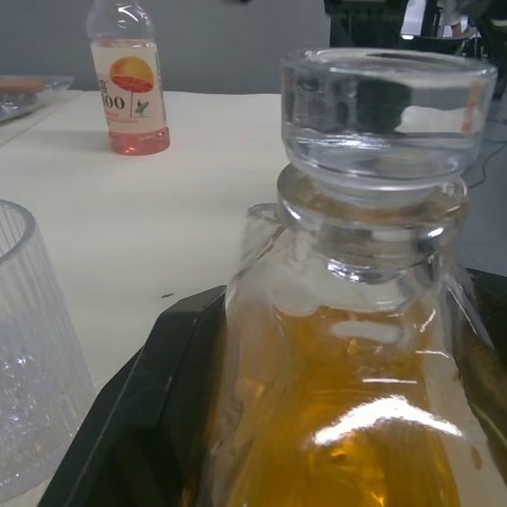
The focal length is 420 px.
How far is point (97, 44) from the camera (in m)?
0.394
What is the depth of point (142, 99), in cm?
41.8
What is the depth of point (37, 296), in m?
0.134
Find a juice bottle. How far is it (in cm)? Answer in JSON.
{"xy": [120, 29], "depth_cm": 39.3}
